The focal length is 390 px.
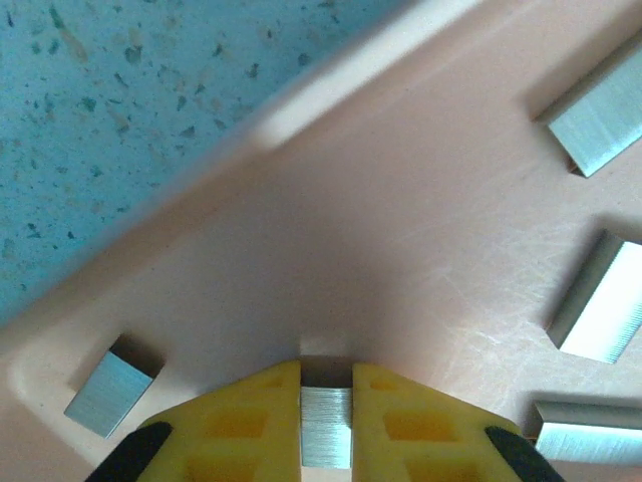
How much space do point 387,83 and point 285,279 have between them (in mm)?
43

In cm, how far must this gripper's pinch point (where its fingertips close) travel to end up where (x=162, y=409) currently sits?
4.3

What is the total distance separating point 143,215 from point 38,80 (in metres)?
0.030

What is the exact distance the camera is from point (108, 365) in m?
0.088

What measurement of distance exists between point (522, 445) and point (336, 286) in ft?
0.136

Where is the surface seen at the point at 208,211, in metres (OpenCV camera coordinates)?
(-0.023, -0.006, 0.078)

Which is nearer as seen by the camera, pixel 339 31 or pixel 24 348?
pixel 339 31

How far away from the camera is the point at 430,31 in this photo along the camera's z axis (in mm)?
64

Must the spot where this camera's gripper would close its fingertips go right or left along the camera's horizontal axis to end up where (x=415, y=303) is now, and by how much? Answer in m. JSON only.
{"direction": "right", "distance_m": 0.019}

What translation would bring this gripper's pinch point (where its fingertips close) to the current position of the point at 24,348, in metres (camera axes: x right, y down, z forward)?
(-0.075, -0.007, 0.003)

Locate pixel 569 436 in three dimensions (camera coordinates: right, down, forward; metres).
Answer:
(0.056, 0.044, 0.087)

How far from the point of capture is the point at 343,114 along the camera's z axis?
0.070 metres

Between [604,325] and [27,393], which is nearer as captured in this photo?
[604,325]

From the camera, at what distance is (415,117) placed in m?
0.067

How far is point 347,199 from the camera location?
0.074 metres

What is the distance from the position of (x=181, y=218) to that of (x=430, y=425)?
0.062m

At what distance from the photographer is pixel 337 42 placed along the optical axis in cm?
6.6

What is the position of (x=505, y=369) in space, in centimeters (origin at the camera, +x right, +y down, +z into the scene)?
(4.1, 2.9, 8.7)

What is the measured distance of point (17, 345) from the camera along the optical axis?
9.6 centimetres

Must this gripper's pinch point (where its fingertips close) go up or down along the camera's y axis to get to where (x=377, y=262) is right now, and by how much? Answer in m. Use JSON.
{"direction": "up", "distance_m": 0.030}

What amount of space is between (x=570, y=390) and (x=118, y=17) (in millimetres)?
119

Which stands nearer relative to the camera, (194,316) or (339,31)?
(339,31)

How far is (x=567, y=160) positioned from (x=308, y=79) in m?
0.048

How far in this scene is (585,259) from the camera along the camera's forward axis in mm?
75

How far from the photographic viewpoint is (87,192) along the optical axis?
8.0 cm
